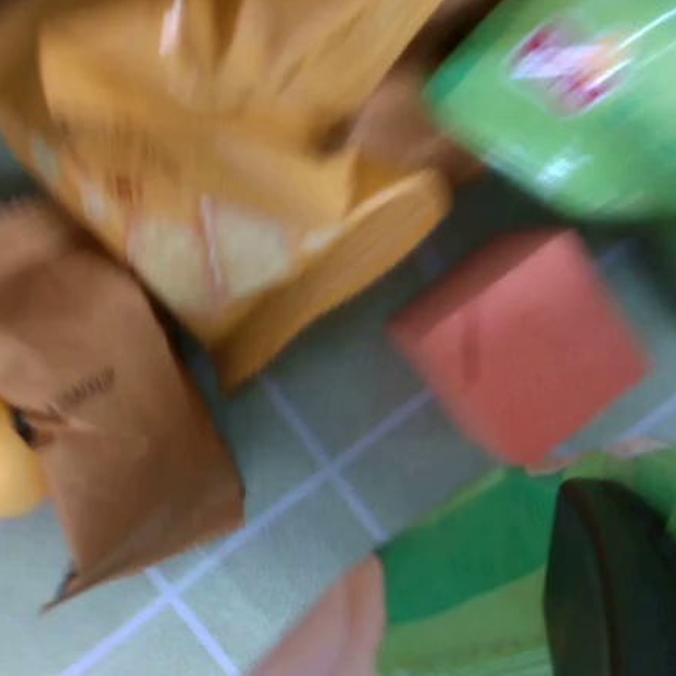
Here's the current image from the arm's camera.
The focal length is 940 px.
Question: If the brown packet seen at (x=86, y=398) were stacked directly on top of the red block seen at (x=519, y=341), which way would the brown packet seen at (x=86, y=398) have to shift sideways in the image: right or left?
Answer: right

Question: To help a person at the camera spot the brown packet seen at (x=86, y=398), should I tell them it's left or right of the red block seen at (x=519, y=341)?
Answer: left

